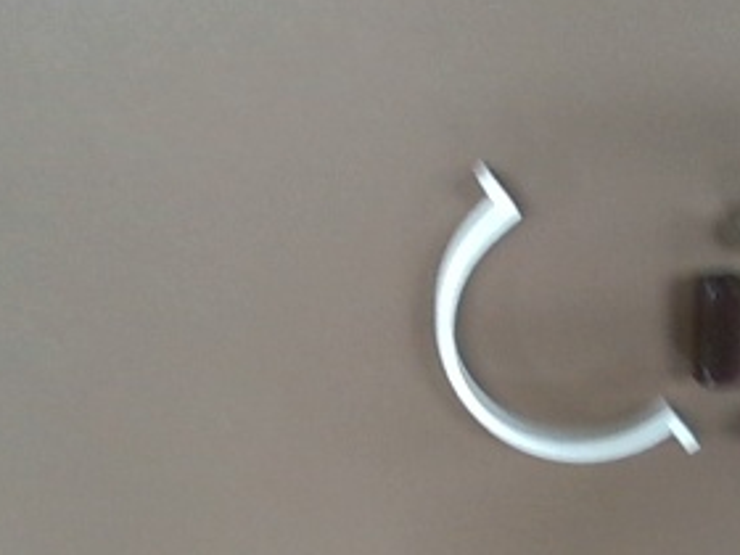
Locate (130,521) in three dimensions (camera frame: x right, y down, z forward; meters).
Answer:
(-0.145, 0.149, 0.629)

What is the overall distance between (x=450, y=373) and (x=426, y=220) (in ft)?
0.279

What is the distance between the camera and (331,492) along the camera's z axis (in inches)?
24.29

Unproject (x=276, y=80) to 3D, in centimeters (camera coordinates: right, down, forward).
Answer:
(-4.6, -9.9, 55.6)

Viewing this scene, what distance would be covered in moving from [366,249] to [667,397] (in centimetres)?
19.6

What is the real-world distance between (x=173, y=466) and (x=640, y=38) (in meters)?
0.358

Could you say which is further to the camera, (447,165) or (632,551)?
(632,551)

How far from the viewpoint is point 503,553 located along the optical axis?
62.2cm

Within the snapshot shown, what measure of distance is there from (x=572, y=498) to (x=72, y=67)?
1.199 ft

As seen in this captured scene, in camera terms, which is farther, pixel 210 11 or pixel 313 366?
pixel 313 366

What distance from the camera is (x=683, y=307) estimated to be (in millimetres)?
574

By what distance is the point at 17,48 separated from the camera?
560mm

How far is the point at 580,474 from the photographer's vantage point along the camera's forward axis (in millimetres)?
605

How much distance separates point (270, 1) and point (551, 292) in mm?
211

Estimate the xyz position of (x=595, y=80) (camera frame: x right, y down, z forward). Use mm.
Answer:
(119, -102, 546)

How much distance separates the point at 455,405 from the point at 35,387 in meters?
0.241

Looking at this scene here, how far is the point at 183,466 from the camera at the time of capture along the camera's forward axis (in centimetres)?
61.7

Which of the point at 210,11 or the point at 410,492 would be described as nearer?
the point at 210,11

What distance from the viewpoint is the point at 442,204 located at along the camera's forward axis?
567mm

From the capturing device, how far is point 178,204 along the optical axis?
57.6 cm

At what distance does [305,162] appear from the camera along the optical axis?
0.566 meters
